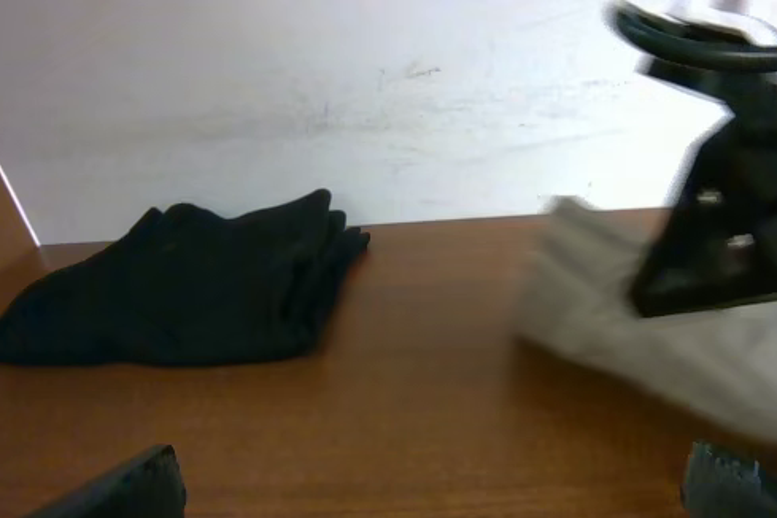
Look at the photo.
Operator: Distance from the end of the fingers to the black garment at [207, 293], please. Use a full sentence.
Robot: Measured from the fingertips, the black garment at [207, 293] is 0.42 meters away.
